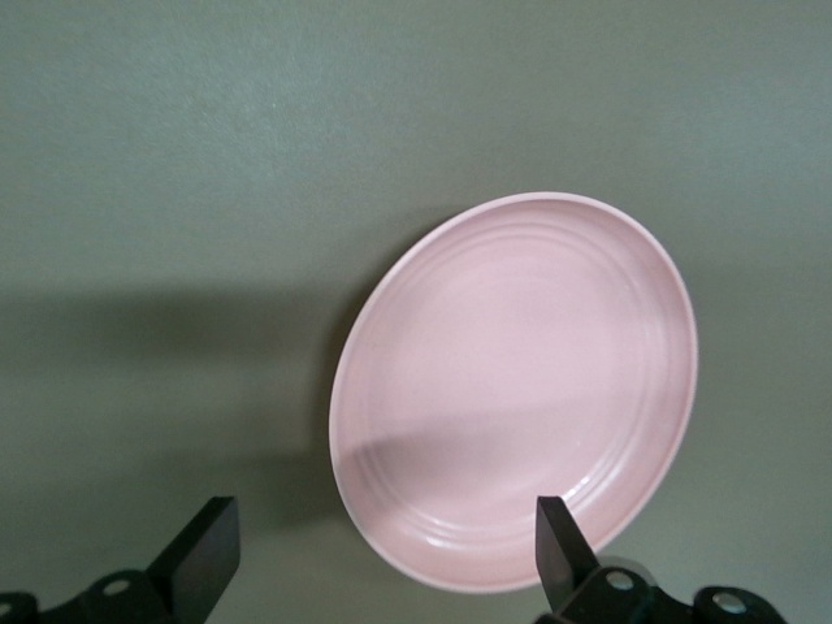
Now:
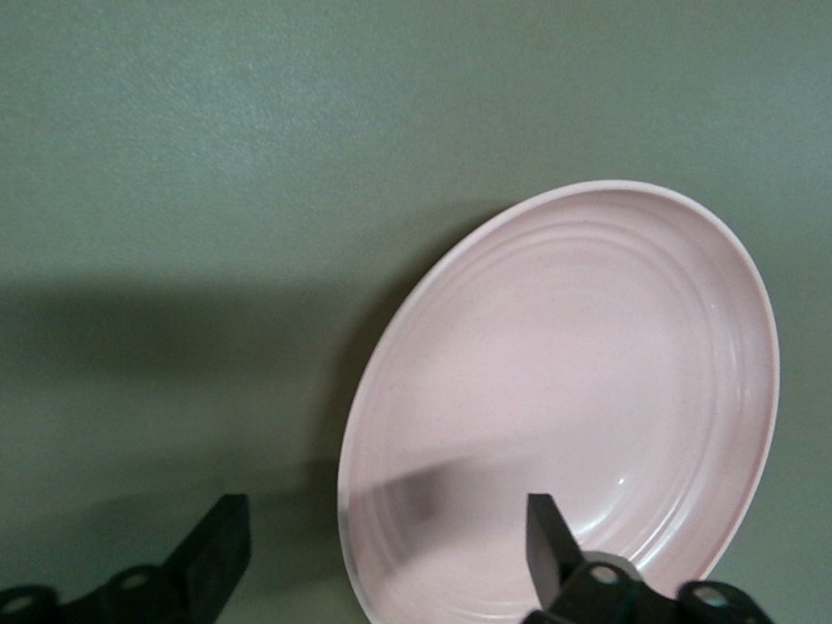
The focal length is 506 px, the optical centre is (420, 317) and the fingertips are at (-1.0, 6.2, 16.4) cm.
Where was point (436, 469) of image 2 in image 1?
[415, 432]
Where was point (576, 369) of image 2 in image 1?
[529, 347]
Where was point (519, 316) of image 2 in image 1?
[478, 301]
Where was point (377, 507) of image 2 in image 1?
[368, 461]
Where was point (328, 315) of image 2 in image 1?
[314, 305]
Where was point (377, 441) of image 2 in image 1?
[365, 407]
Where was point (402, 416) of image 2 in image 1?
[384, 388]
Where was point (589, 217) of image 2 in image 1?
[536, 220]
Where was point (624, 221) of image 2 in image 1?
[566, 224]
